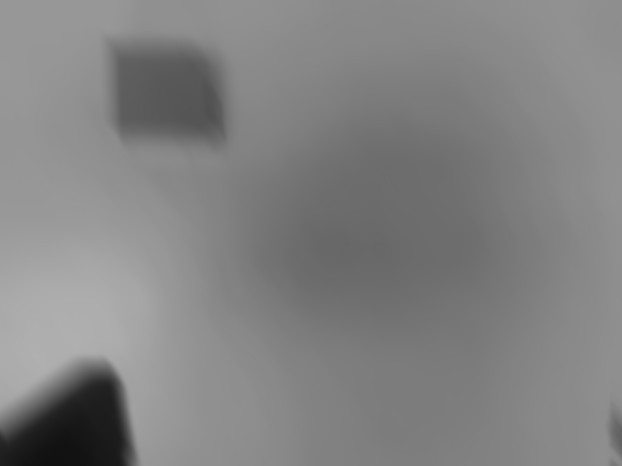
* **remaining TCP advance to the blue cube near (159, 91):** 0.198 metres
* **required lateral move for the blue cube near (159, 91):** Left
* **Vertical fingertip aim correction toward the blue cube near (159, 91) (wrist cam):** Up
